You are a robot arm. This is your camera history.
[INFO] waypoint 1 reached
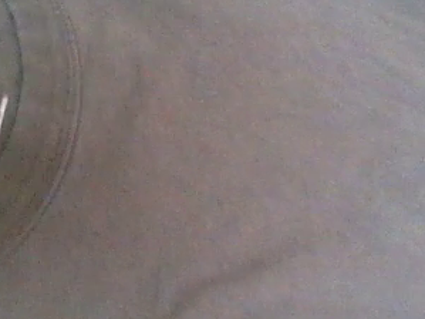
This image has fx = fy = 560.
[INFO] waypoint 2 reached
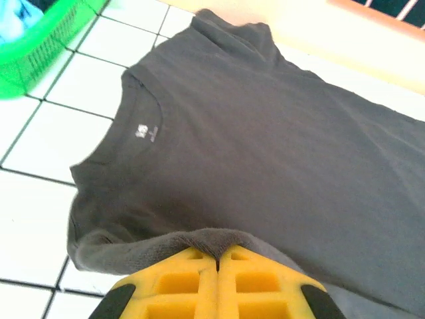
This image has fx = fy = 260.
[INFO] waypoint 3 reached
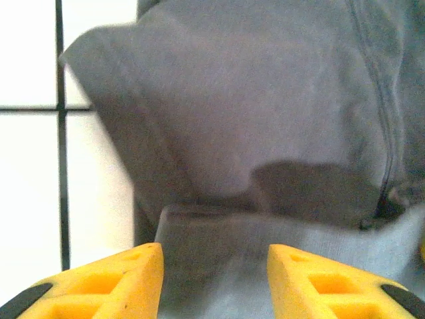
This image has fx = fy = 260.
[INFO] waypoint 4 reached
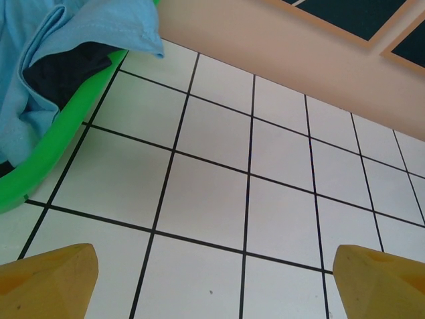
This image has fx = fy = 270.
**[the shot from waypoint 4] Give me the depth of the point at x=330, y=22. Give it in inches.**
15.1 inches

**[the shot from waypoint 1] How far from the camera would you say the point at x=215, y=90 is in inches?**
10.9 inches

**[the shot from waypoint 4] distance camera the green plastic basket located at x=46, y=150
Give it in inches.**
6.7 inches

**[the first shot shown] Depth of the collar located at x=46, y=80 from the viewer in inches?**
9.4 inches

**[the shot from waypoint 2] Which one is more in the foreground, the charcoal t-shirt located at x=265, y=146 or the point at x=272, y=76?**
the charcoal t-shirt located at x=265, y=146

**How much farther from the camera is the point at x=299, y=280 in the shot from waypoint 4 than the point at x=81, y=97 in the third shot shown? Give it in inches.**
6.0 inches

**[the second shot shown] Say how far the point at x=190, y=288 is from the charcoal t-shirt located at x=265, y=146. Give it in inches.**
13.1 inches

